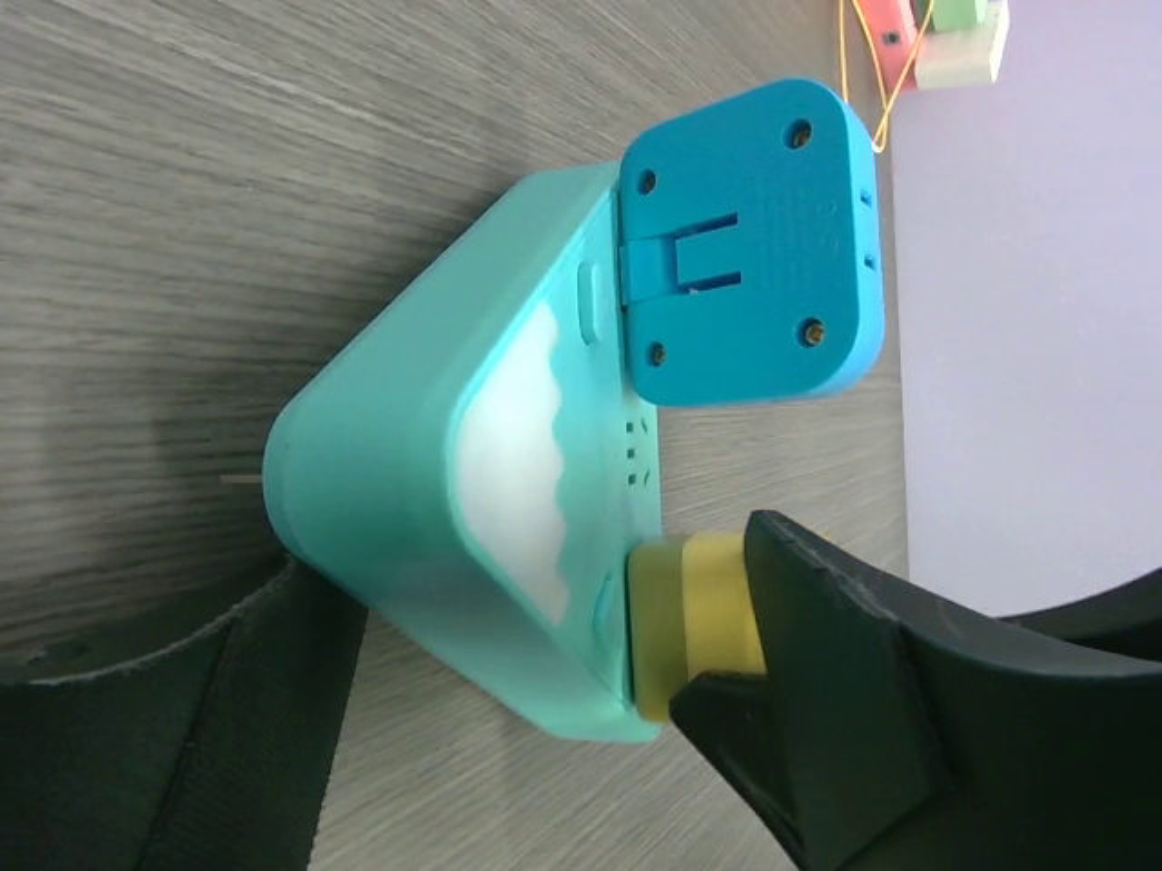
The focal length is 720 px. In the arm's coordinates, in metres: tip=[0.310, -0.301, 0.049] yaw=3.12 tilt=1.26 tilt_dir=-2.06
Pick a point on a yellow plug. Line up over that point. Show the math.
Yellow plug: pixel (689, 617)
Spot straight below the gripper: (566, 526)
Error right in the image ≈ 0.019 m
Error up in the image ≈ -0.020 m
Image right, in the arm's axes = (cos(yaw), sin(yaw)) = (cos(3.12), sin(3.12)) = (-1.000, 0.022)
Image up, in the arm's axes = (-sin(yaw), cos(yaw)) = (-0.022, -1.000)
Move = error right × image right + error up × image up = 0.019 × (-1.000, 0.022) + (-0.020) × (-0.022, -1.000) = (-0.019, 0.020) m
Target = tip + move = (0.310, -0.301) + (-0.019, 0.020) = (0.291, -0.281) m
Length of the move = √((-0.019)² + 0.020²) = 0.028 m
Lined up before moving (within 0.02 m)? 0.028 ≥ 0.02, so no
